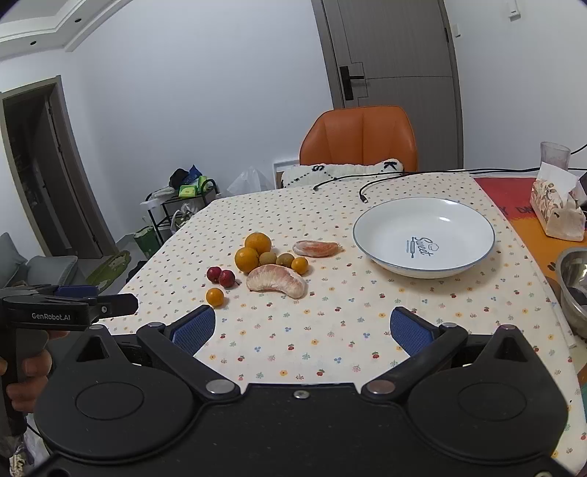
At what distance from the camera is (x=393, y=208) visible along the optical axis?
44.3 cm

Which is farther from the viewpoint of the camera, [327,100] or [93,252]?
[93,252]

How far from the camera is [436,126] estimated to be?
63.10 inches

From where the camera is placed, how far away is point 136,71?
1653mm

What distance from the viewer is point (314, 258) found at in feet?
1.370

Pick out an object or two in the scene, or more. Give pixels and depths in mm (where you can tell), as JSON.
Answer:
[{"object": "metal bowl", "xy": [572, 278]}, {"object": "big peeled pomelo segment", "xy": [277, 281], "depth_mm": 366}, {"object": "empty white plate", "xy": [423, 239], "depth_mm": 395}, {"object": "tissue pack", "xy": [557, 209]}, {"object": "glass", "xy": [553, 154]}]

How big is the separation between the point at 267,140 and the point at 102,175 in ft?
6.071

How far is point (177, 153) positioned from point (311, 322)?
2.171m

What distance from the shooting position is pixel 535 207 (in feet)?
1.275

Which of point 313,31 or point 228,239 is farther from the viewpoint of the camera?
point 313,31

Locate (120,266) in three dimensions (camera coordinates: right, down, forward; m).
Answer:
(-1.709, 0.231, 2.162)

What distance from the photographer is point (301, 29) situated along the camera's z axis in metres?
1.416

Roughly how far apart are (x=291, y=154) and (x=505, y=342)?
1.961m

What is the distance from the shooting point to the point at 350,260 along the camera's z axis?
397mm

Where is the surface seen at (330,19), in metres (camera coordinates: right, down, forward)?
(0.185, -1.448, 1.342)

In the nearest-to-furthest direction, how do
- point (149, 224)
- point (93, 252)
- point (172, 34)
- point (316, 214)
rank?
point (316, 214) → point (172, 34) → point (149, 224) → point (93, 252)

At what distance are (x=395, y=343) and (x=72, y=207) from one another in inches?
130.24

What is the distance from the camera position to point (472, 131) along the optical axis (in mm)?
1400
